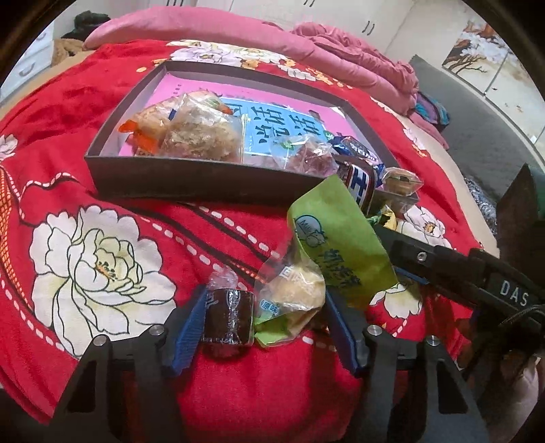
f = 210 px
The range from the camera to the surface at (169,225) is 0.12 m.
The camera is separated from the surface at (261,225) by 0.14 m.
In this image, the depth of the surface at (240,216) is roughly 0.14 m.
